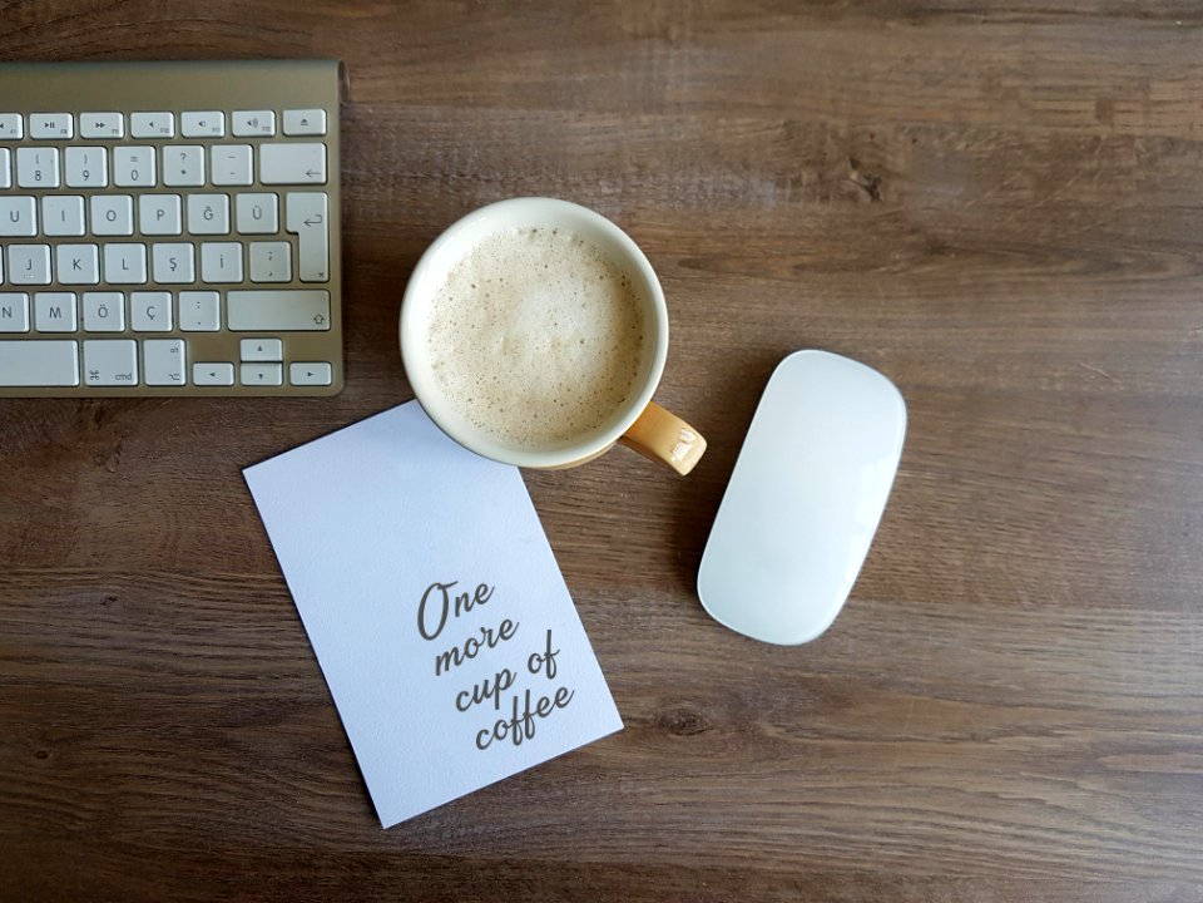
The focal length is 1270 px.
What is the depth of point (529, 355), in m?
0.460
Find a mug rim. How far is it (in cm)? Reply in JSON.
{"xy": [422, 365], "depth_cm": 45.3}
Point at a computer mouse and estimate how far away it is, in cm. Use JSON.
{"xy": [803, 499], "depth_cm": 48.7}
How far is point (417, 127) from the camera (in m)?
0.504
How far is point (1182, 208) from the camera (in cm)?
50.3
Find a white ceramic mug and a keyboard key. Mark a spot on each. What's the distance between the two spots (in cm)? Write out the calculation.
White ceramic mug: at (638, 404), depth ≈ 44.4 cm
Keyboard key: at (277, 310), depth ≈ 48.4 cm
Difference across the image ≈ 14.1 cm
Depth difference = 48.4 - 44.4 = 4.0 cm
Total distance = √(difference across the image² + depth difference²) = √(14.1² + 4.0²) = 14.7 cm
